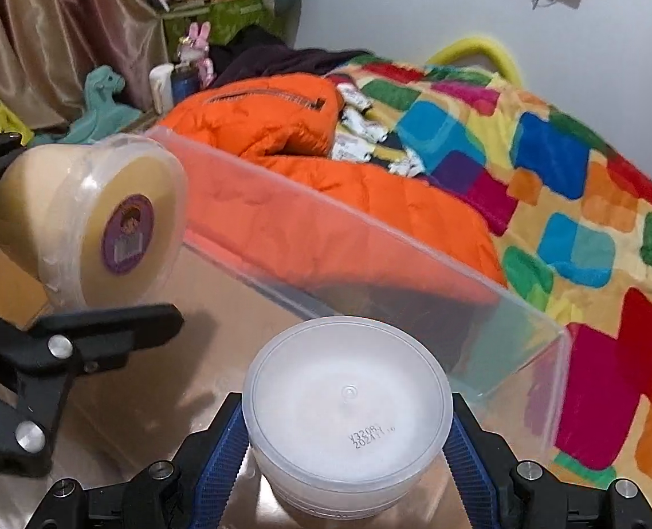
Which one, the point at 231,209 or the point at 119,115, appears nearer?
the point at 231,209

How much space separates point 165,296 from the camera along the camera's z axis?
205mm

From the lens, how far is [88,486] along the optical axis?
0.125 meters

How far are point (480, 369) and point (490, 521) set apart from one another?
0.129 meters

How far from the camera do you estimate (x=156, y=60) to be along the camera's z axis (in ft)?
4.680

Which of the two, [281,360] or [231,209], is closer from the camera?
[281,360]

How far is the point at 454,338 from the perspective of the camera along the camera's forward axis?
171mm

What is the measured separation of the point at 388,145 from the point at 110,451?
1.479ft

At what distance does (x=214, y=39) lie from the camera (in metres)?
1.232

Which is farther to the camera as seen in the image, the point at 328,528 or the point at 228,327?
the point at 228,327

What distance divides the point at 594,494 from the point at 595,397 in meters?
0.356

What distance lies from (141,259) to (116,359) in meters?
0.036

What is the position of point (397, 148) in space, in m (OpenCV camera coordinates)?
(0.094, -0.158, 0.453)

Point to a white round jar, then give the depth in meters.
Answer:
[348, 419], 0.092 meters

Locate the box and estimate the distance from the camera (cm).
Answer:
(520, 345), 15.0 cm

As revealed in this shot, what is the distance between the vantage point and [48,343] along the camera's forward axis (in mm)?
72

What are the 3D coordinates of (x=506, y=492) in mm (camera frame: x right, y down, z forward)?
(39, 48, 57)

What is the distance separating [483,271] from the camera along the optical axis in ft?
1.058

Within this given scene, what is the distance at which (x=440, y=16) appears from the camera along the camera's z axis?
45.19 inches
